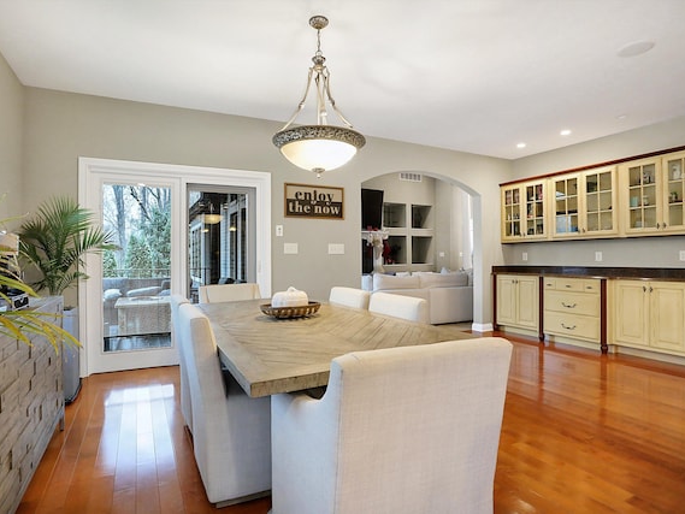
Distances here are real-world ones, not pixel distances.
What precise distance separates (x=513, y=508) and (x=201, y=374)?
1426mm

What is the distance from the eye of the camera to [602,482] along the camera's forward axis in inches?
75.7

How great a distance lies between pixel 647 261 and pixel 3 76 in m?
6.30

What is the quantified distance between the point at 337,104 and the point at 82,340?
3.21m

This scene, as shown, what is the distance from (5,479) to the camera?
4.68 feet

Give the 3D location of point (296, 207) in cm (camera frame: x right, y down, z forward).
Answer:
(-51, -55, 437)

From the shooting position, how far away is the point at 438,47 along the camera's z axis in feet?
9.18

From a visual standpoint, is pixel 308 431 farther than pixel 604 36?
No

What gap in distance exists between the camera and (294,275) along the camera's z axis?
4355 millimetres

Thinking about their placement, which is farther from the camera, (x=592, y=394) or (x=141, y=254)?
(x=141, y=254)

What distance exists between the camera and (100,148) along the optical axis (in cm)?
348

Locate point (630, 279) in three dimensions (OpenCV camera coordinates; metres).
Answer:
(3.03, 0.24, 4.32)

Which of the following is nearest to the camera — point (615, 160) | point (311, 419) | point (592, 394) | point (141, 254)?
point (311, 419)

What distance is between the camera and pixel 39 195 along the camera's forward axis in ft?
10.7

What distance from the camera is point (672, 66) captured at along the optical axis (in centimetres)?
314

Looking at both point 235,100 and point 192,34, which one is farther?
point 235,100

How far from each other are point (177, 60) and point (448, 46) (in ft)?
6.44

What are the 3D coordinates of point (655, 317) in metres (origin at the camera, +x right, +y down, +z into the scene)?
(3.15, 0.61, 4.14)

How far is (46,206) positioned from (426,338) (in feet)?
11.1

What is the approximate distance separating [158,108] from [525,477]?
4.02 metres

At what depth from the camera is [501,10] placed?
7.87ft

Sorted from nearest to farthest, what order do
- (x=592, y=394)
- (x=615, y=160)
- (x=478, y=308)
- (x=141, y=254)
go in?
(x=592, y=394) < (x=141, y=254) < (x=615, y=160) < (x=478, y=308)

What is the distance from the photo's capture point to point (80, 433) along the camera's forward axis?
7.71 ft
